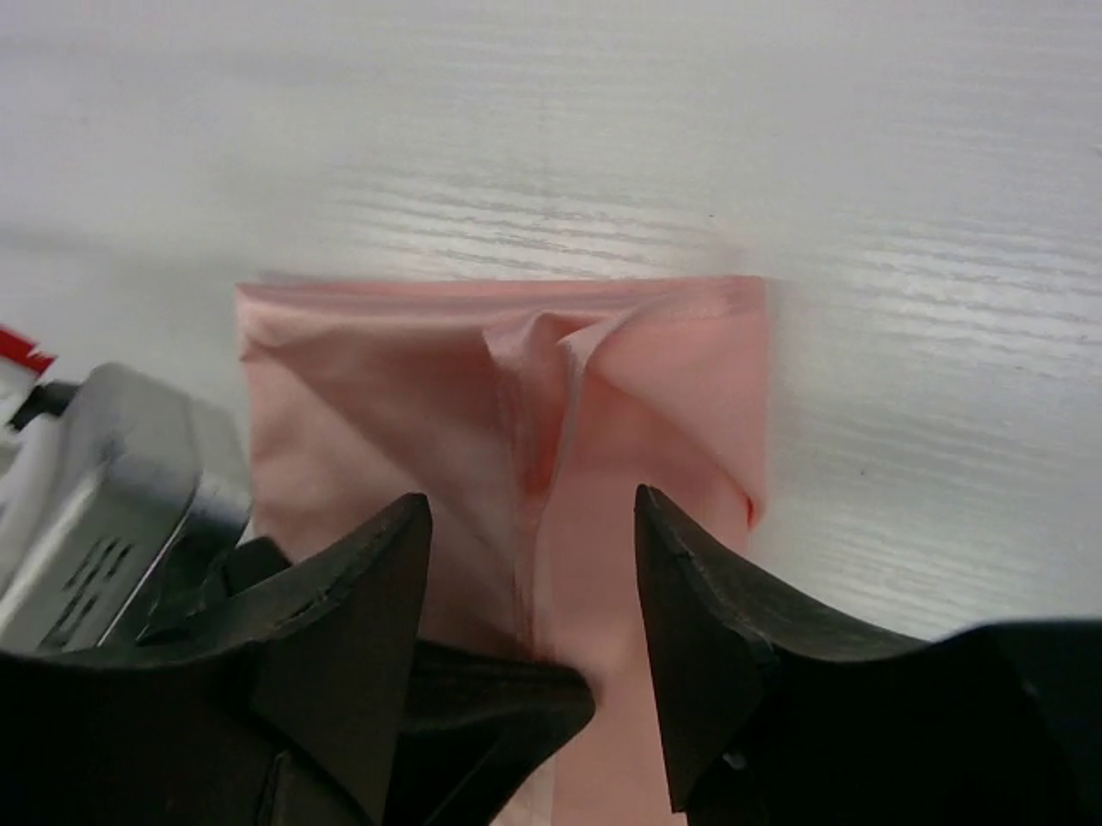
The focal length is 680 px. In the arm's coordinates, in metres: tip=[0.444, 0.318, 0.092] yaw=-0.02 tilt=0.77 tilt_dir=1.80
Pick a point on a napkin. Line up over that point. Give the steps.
Napkin: at (646, 370)
Where the gripper would land: (585, 454)
Gap right in the image ≈ 0.019 m
Gap up in the image ≈ 0.025 m
Image right, in the arm's axes = (cos(yaw), sin(yaw)) = (cos(-0.02), sin(-0.02)) = (1.000, -0.020)
Image up, in the arm's axes = (-sin(yaw), cos(yaw)) = (0.020, 1.000)
Move = gap right × image right + gap up × image up = 0.019 × (1.000, -0.020) + 0.025 × (0.020, 1.000) = (0.019, 0.025) m
Goal = tip + move = (0.444, 0.318) + (0.019, 0.025) = (0.463, 0.343) m
Distance to move = √(0.019² + 0.025²) = 0.031 m
Lined up before moving (within 0.02 m)? 0.031 ≥ 0.02, so no
